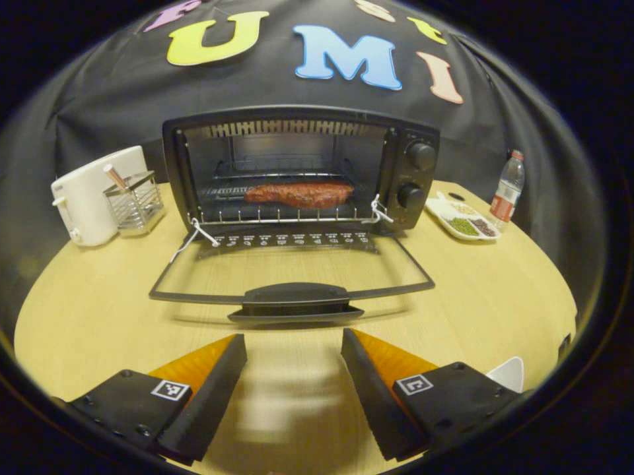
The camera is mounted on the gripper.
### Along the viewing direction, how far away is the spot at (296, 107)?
approx. 192 mm

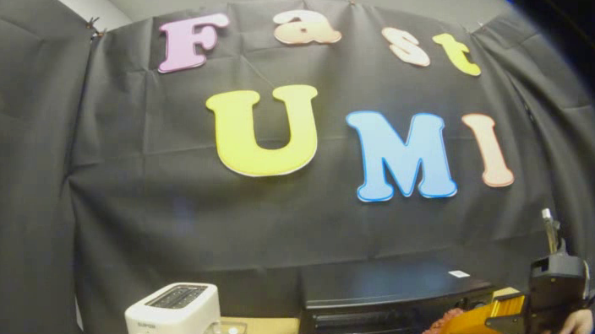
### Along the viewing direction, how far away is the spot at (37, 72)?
approx. 562 mm

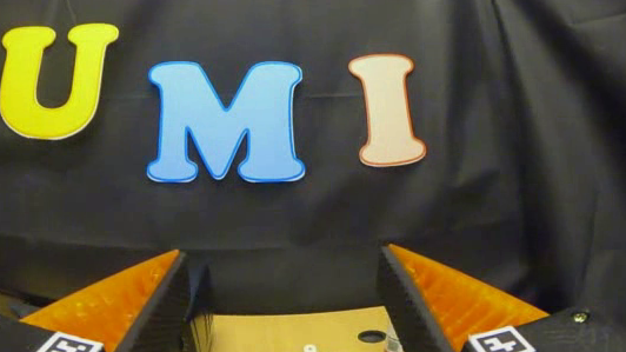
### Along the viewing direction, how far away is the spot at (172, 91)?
approx. 784 mm

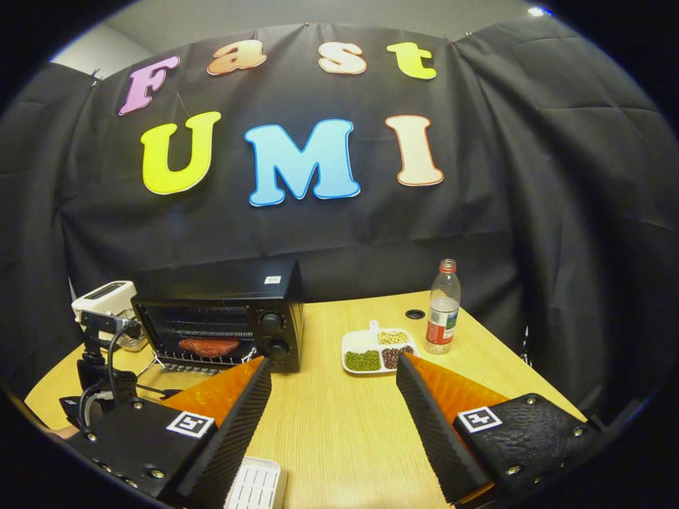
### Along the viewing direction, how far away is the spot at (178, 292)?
approx. 414 mm

